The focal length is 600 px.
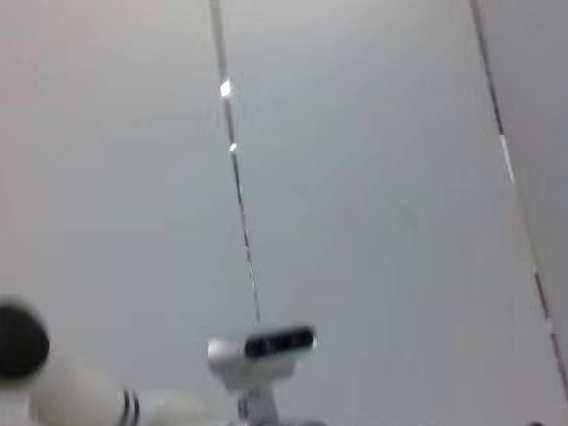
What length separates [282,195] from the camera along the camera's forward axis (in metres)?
0.93

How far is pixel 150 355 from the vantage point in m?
0.86

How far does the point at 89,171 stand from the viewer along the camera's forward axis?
0.91 metres

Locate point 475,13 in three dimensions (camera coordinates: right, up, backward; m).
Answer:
(0.324, 0.338, -1.021)

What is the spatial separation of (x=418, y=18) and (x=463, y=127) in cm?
20.3

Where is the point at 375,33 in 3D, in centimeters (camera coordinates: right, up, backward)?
(15.2, 29.8, -99.9)

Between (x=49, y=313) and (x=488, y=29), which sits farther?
(x=488, y=29)

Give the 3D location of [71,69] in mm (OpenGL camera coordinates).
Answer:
(-326, 221, -941)

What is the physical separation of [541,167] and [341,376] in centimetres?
43.6

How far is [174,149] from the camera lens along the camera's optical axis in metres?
0.93

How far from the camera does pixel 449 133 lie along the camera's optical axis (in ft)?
3.18

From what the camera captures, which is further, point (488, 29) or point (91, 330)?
point (488, 29)

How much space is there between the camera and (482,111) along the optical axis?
98.2cm

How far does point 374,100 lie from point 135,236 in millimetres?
433

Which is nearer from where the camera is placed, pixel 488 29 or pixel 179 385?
pixel 179 385

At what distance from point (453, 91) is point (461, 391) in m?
0.47

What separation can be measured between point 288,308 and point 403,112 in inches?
14.42

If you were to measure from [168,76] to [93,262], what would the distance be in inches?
12.13

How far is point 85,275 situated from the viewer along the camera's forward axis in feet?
2.88

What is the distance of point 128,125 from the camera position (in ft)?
3.05

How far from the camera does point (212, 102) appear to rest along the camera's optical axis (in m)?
0.95
